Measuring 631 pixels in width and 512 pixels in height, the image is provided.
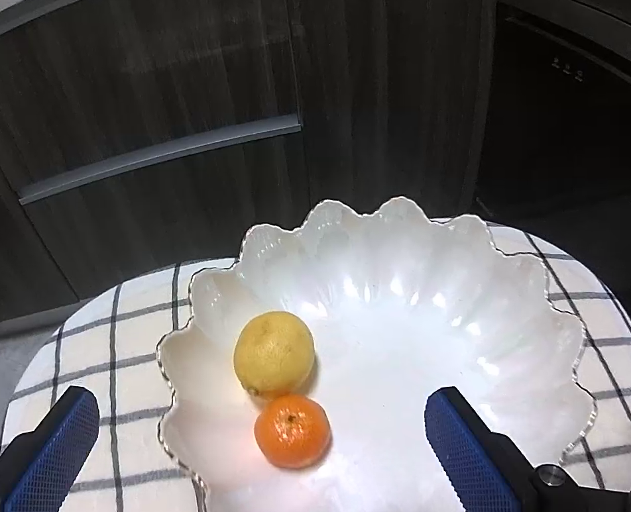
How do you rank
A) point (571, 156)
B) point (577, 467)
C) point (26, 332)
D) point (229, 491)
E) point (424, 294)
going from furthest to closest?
point (26, 332)
point (571, 156)
point (424, 294)
point (577, 467)
point (229, 491)

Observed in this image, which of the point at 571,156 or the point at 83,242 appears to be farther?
the point at 83,242

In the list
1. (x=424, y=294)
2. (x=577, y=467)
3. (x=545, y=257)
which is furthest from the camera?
(x=545, y=257)

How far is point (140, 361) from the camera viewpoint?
317 millimetres

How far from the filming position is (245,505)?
202 mm

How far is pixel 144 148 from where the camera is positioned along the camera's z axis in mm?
693

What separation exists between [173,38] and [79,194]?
36.0cm

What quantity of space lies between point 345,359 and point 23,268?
84.1 cm

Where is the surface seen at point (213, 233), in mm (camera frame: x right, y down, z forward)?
(-221, -50, 864)

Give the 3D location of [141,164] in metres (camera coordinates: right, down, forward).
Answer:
(-0.324, -0.177, 0.707)

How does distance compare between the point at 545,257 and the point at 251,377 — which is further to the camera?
the point at 545,257

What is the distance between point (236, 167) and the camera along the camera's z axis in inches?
30.41

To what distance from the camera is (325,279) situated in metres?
0.340

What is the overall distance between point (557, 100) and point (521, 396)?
0.548m

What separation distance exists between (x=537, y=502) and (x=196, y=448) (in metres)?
0.205

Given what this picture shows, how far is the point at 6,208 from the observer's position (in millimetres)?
661

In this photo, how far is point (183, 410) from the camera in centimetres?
23.0

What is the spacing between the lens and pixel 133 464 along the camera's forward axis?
0.251m

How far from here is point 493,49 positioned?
683 mm

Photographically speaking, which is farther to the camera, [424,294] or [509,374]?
[424,294]

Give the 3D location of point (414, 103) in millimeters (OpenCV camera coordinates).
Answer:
(208, -310, 777)

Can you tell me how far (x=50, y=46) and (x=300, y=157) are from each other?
519 millimetres

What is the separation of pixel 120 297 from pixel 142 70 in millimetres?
431
